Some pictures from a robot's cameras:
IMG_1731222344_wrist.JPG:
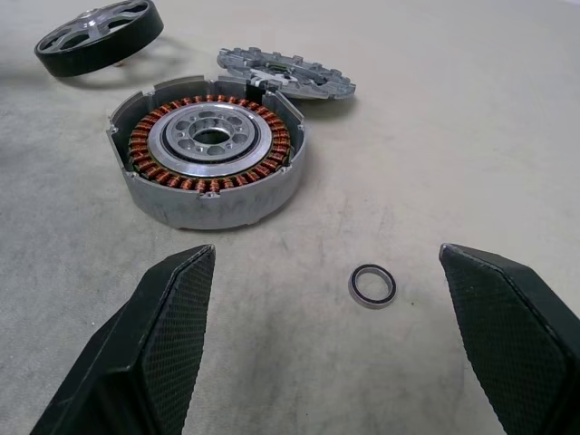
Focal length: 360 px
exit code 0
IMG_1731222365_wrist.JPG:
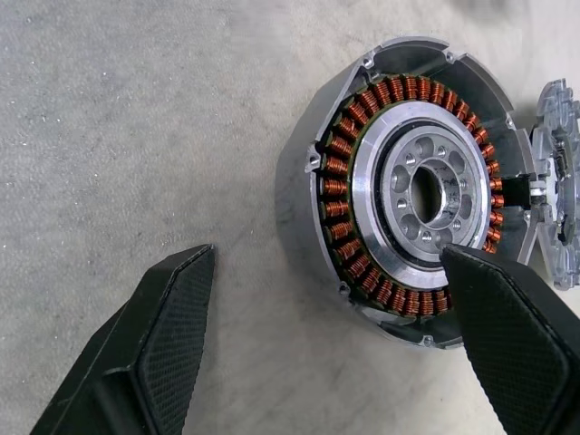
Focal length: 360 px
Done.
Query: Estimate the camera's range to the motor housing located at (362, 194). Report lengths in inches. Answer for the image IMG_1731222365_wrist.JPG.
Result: The depth is 4.1 in.
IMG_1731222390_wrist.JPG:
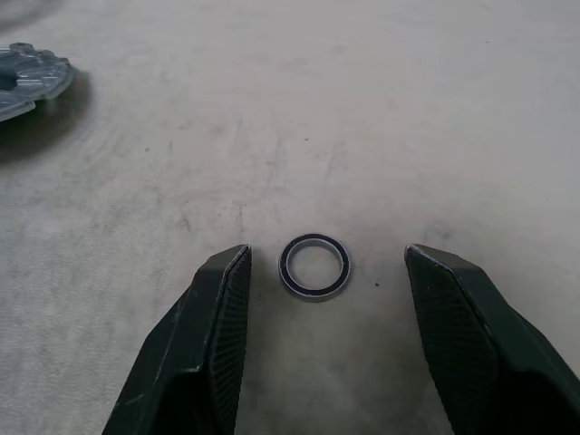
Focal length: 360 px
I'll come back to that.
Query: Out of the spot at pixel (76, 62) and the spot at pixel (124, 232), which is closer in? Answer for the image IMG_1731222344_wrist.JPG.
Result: The spot at pixel (124, 232), it seems.
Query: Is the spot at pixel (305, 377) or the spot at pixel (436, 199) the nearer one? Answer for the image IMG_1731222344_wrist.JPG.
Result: The spot at pixel (305, 377), I think.
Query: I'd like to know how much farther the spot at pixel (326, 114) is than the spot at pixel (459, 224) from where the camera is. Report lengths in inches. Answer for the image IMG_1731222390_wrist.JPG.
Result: Roughly 1.1 in farther from the camera.
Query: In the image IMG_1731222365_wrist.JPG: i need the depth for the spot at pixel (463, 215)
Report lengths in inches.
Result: Looks like 4.9 in.
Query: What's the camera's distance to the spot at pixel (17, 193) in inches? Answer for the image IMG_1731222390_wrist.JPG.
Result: Roughly 4.8 in from the viewpoint.
